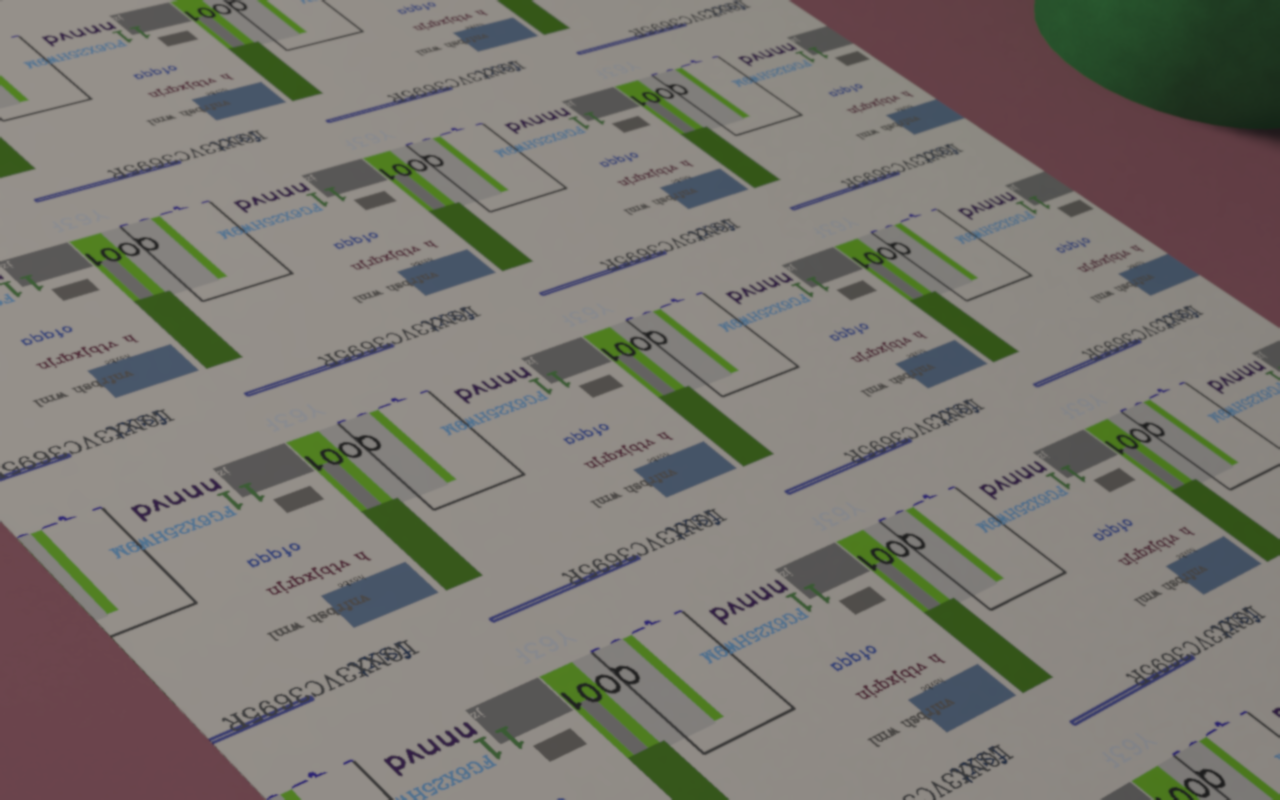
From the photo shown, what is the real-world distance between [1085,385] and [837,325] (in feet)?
0.133

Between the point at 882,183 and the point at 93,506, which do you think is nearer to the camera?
the point at 93,506

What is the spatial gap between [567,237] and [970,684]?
0.112m

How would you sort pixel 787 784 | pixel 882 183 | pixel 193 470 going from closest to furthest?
pixel 787 784 → pixel 193 470 → pixel 882 183

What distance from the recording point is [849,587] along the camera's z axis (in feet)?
1.262

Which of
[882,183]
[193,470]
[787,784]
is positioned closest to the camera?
[787,784]

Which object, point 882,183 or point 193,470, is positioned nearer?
point 193,470

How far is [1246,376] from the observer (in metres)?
0.448

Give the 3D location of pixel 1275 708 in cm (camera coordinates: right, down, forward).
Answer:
(8.8, 4.3, 38.0)

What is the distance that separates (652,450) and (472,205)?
66 mm

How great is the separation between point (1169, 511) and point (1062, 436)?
0.021 m

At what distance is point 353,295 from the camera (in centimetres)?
42.0

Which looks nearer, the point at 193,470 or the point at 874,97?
the point at 193,470

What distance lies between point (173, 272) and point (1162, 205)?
0.180m

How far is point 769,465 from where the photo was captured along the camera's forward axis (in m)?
0.404

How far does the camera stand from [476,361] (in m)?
0.412

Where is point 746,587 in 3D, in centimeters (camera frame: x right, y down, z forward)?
(1.5, 2.6, 38.0)

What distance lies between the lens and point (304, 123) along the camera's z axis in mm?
458

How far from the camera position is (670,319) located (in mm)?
431

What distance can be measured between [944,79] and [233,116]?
137mm

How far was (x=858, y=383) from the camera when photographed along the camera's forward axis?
426 millimetres

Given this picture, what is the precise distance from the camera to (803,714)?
1.185 feet

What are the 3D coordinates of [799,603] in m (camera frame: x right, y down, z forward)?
(0.022, 0.028, 0.380)
